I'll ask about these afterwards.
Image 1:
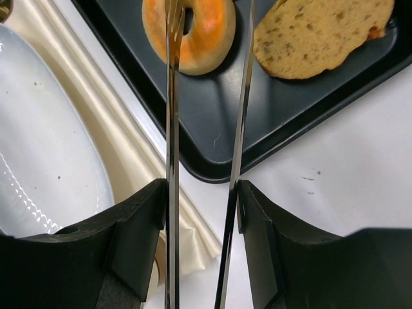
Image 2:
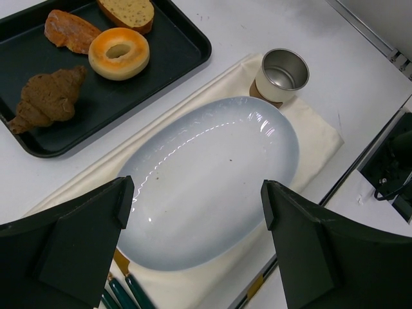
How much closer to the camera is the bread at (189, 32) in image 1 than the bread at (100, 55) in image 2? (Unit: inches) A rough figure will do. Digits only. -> 6
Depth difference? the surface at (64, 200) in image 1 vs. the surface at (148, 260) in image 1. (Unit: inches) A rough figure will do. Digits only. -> 8
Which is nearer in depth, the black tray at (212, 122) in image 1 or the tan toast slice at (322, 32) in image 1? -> tan toast slice
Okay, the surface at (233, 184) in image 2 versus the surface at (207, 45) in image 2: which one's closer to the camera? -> surface at (233, 184) in image 2
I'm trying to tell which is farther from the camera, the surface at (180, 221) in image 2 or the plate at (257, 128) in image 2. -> plate at (257, 128) in image 2
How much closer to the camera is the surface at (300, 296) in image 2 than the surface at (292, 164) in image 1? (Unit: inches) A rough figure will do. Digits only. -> 6
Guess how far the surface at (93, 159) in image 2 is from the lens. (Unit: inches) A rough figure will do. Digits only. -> 15
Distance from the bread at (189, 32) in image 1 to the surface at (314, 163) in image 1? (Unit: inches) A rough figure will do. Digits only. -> 7
